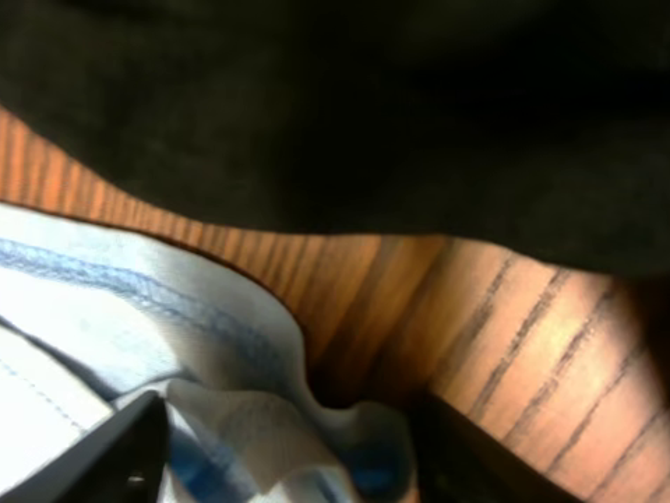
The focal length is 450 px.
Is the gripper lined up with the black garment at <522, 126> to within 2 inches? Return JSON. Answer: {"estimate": false}
